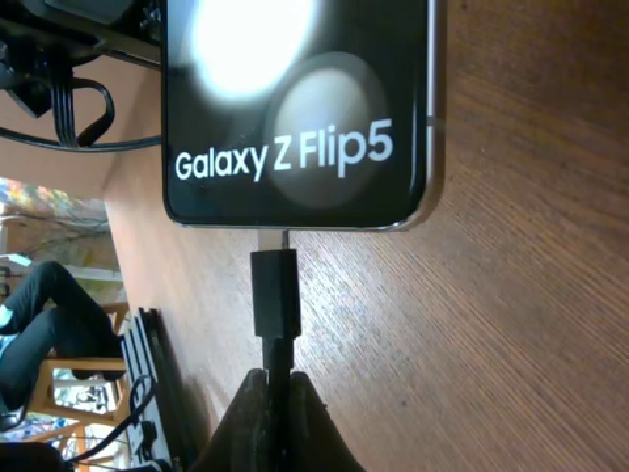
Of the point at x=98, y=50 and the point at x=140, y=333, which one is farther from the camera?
That would be the point at x=140, y=333.
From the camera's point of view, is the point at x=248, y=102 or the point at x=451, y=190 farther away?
The point at x=451, y=190 is further away.
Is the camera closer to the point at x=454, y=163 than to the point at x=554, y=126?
Nope.
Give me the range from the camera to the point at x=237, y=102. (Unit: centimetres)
The depth is 9.3cm.
